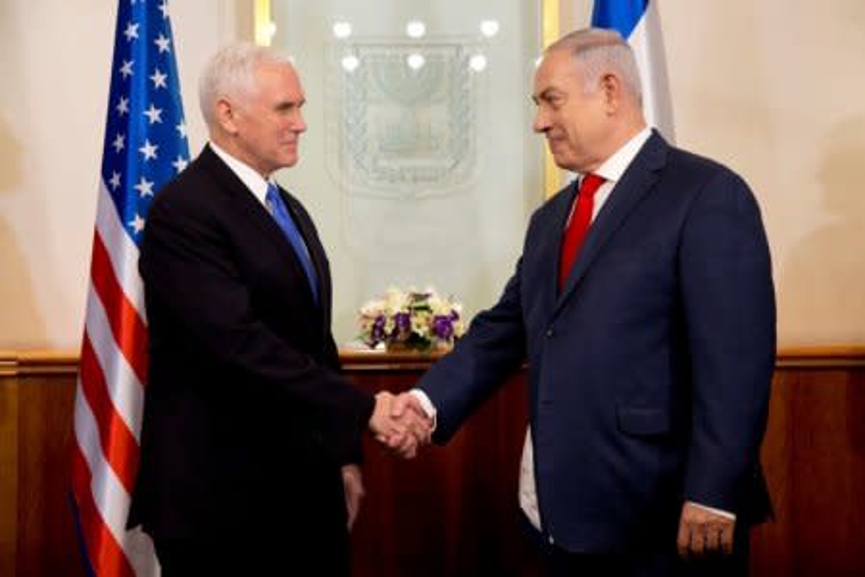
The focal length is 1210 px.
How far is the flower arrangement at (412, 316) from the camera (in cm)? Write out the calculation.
Opposite edges: (359, 315), (464, 323)
Actual size ≈ 34.6 cm
Size in pixels = √((464 - 359)² + (323 - 315)²) = 105 px
Depth = focal length · actual size / size in pixels = 1210 · 34.6 / 105 = 398.7 cm
